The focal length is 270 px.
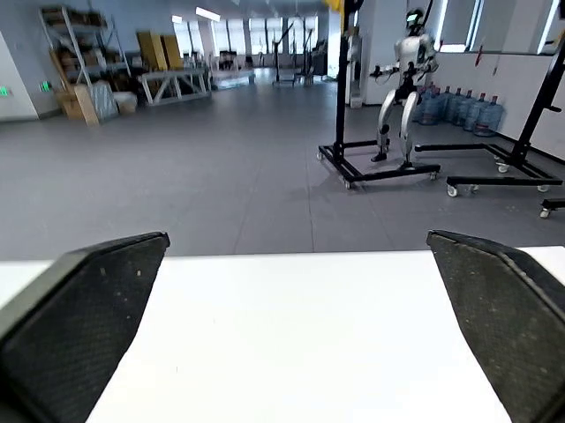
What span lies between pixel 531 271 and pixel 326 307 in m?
0.31

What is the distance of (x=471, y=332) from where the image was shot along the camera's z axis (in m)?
0.08

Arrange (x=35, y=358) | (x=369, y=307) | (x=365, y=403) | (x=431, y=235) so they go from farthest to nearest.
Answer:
(x=369, y=307) → (x=365, y=403) → (x=431, y=235) → (x=35, y=358)

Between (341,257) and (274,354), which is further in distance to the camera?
(341,257)

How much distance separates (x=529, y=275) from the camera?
6.1 centimetres

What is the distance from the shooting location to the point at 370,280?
395 millimetres

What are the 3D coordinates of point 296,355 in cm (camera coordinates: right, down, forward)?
(0.4, 14.9, 30.4)

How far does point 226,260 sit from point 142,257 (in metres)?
0.37

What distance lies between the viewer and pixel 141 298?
3.38 inches

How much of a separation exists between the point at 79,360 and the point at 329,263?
0.38m

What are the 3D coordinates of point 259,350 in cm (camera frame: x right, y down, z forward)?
(-3.9, 14.6, 31.1)

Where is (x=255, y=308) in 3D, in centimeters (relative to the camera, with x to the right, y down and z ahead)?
(-5.0, 11.4, 36.1)

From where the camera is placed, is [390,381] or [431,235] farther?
[390,381]

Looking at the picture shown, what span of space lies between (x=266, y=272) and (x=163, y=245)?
324mm

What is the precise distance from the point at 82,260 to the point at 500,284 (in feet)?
0.34

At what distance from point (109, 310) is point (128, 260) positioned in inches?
0.60

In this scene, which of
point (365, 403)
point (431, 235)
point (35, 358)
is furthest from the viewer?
point (365, 403)

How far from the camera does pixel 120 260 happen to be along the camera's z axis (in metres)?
0.08

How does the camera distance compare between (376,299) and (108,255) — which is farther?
(376,299)

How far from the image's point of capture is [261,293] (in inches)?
15.08

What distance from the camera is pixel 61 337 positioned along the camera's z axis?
5.8 centimetres

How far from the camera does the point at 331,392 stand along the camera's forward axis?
0.27 meters

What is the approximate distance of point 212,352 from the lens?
31.1 centimetres
